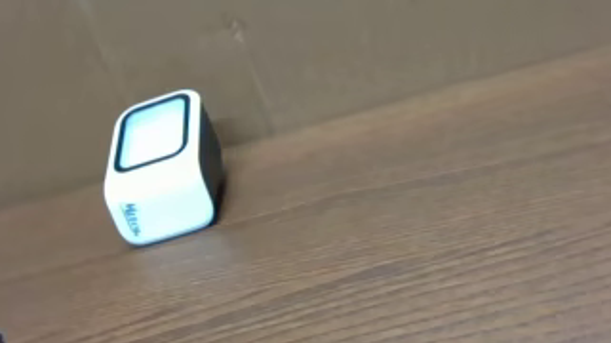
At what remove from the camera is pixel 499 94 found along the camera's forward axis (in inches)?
22.14

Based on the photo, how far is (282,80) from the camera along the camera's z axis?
0.638m

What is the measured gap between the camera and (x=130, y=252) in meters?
0.547

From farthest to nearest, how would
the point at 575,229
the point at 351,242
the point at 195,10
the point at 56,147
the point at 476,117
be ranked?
the point at 56,147 > the point at 195,10 > the point at 476,117 > the point at 351,242 > the point at 575,229

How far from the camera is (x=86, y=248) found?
58.4 cm

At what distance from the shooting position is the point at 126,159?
1.794 feet

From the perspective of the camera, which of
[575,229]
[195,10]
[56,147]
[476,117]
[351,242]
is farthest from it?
[56,147]

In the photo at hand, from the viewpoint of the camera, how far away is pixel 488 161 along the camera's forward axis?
0.475 metres

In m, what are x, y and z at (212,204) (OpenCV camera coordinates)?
(-0.079, 0.028, 0.531)

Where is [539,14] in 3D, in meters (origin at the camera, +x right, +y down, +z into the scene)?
(0.219, -0.147, 0.569)

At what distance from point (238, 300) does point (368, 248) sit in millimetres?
96

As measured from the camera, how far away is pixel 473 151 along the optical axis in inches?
19.53

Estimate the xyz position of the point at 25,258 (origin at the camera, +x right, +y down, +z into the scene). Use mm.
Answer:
(-274, 84, 610)

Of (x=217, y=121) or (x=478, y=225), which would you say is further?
(x=217, y=121)

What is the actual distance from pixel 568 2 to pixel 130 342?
472mm

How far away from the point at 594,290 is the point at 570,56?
1.050 feet

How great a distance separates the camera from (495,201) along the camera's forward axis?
16.89 inches

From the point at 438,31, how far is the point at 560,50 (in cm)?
11.7

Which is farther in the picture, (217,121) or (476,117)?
(217,121)

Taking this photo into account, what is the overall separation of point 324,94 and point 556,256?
330 mm

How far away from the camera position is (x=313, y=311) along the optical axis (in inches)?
15.61

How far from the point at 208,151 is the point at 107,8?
0.199 metres
